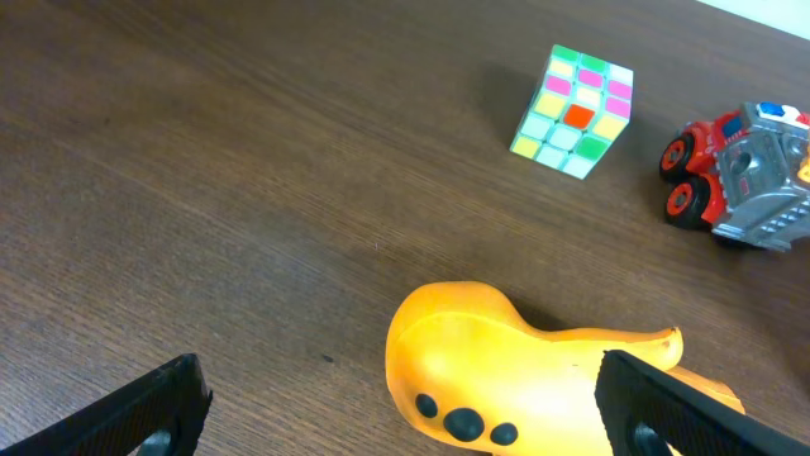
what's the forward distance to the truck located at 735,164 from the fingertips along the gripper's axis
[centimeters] about 16.0 cm
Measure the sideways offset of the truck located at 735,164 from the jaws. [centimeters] 19.2 cm to the right
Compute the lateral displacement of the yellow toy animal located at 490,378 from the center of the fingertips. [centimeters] 3.1 cm to the right
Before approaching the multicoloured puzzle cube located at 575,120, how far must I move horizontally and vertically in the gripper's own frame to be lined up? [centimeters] 10.5 cm to the right, 2.0 cm up
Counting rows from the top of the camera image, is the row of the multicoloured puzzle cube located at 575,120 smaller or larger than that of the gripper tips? smaller
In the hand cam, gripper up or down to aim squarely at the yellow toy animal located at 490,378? down
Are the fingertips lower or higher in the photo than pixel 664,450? higher
